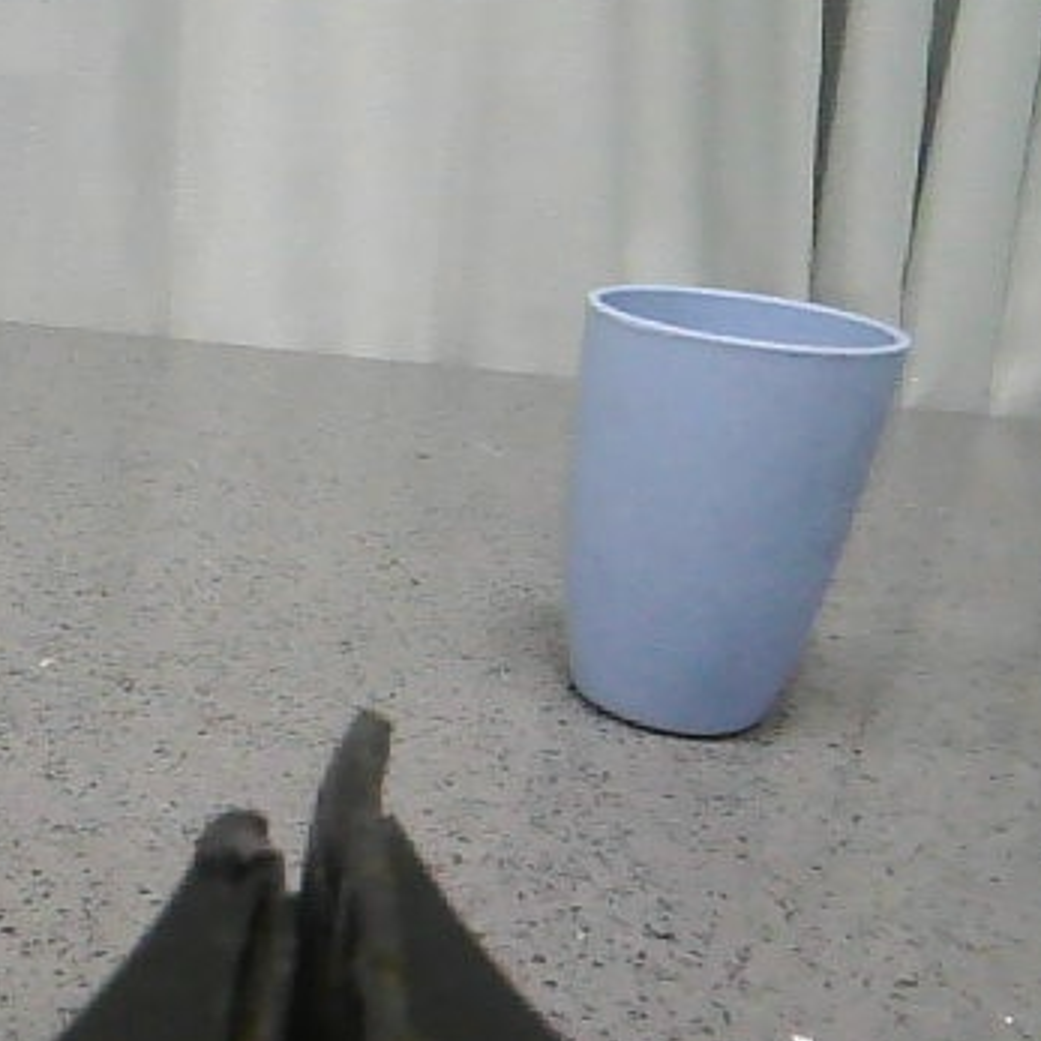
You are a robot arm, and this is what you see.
More than 5 inches wide: is that true of the cup? True or false? false
What is the longest dimension of the cup? Use inches. 4.8 inches
